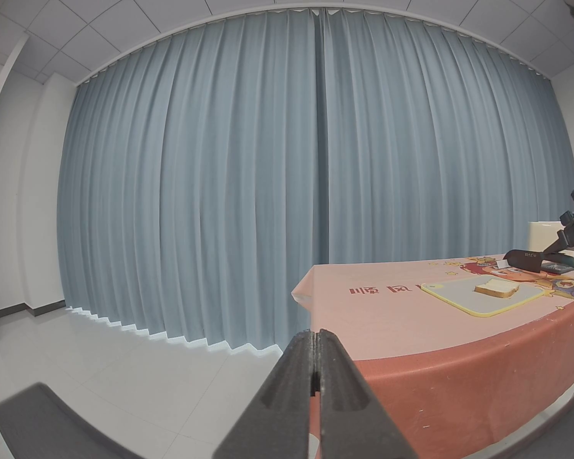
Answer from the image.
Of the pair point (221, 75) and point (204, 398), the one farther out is point (221, 75).
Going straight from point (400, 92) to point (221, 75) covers 4.5 ft.
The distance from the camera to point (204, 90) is 4.3 ft.
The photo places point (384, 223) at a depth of 3.9 ft.
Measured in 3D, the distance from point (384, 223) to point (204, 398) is 4.9 ft.
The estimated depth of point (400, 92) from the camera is 3.7 ft.
